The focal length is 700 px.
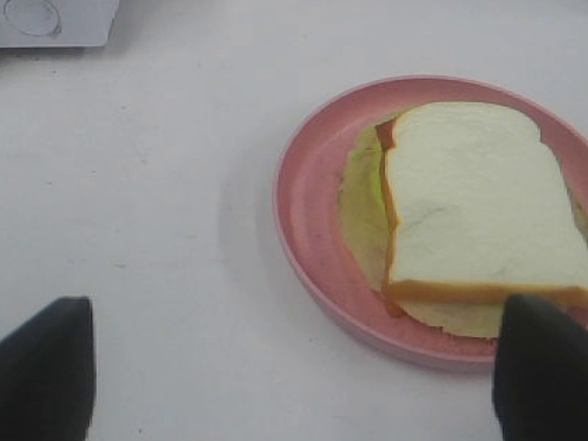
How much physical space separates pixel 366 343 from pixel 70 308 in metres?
0.29

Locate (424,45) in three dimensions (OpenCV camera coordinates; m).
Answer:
(0.103, -0.137, 0.539)

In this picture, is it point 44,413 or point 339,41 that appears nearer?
point 44,413

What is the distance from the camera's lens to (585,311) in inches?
14.70

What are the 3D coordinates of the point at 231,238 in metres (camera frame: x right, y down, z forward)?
(-0.038, 0.011, 0.428)

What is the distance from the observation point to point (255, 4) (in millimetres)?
563

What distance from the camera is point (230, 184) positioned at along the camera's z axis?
452mm

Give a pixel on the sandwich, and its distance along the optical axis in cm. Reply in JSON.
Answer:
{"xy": [480, 199], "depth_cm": 38.6}

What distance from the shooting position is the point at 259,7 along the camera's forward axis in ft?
1.84

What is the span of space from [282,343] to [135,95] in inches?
8.62

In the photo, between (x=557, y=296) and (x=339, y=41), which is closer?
(x=557, y=296)

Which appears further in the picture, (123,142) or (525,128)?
(123,142)

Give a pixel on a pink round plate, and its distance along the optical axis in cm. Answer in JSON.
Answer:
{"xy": [311, 207], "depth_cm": 43.3}

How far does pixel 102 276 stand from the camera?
16.17 inches

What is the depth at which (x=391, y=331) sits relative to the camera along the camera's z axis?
0.39m

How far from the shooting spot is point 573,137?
1.449 ft

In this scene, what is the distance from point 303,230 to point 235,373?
3.70 inches

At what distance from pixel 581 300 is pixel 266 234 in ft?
0.59

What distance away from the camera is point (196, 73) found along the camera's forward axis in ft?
1.68
